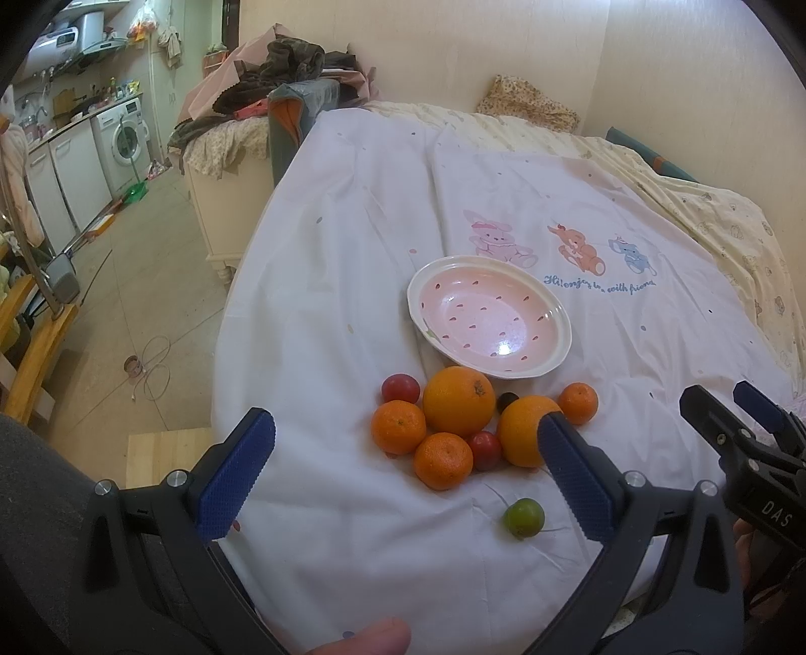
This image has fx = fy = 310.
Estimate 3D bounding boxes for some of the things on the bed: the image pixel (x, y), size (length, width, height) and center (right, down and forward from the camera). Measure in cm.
green lime: [525, 518]; [3.2, 2.6, 1.9]; [9.1, 14.7, 19.1] cm
large orange: [442, 461]; [4.2, 4.1, 1.8]; [3.0, 10.2, 22.0] cm
large orange: [398, 427]; [3.9, 3.8, 1.9]; [-0.4, 7.8, 23.4] cm
large orange: [460, 401]; [5.8, 4.9, 2.7]; [4.6, 6.2, 24.9] cm

